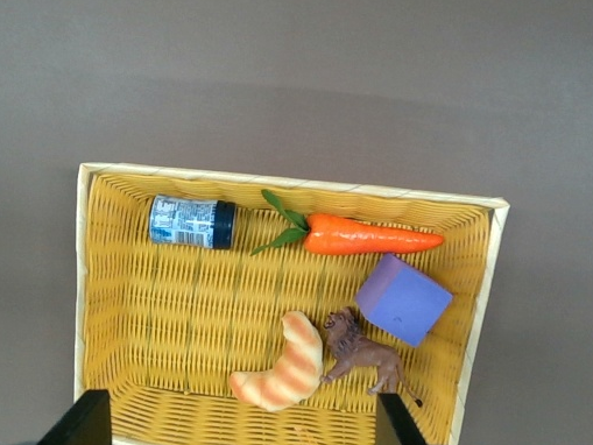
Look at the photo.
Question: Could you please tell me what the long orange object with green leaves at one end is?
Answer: It is a carrot.

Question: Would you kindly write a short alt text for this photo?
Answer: Assorted small items, including a toy lion and a carrot, lie in a yellow woven basket.

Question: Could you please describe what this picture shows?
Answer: A yellow woven basket on a grey surface holds a small labelled container with a dark lid, a carrot, a purple block, a croissant and a lion figurine, with dark gripper fingers at the bottom edge.

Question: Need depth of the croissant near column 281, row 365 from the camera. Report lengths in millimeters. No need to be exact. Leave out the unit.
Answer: 469

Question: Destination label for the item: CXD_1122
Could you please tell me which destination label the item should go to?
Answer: The item should go to CXD_1122.

